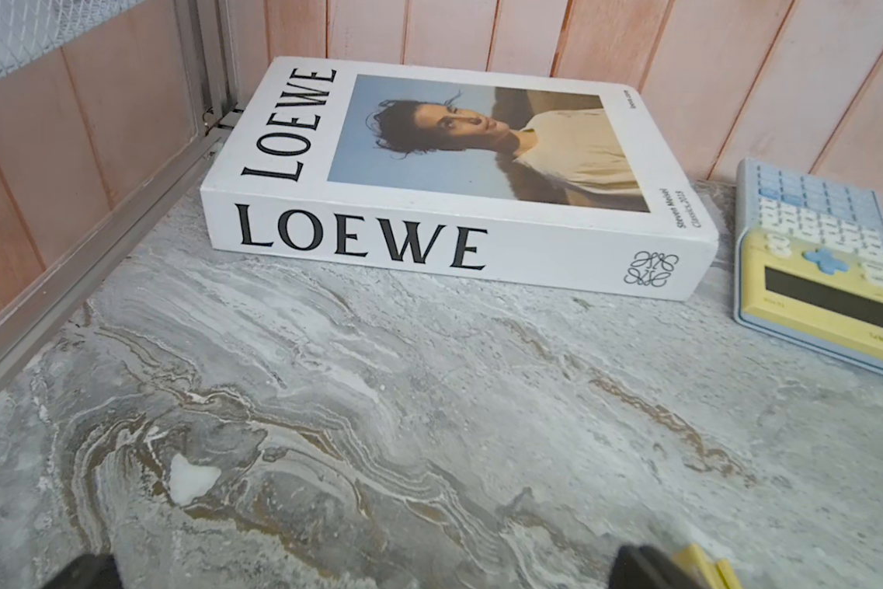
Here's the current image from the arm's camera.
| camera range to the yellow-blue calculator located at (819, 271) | 282 mm |
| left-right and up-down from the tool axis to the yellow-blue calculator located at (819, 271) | 246 mm right, 39 mm down |
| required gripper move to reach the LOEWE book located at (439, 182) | 40 mm right, 1 mm up, 211 mm forward |
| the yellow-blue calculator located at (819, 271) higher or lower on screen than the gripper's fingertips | higher |
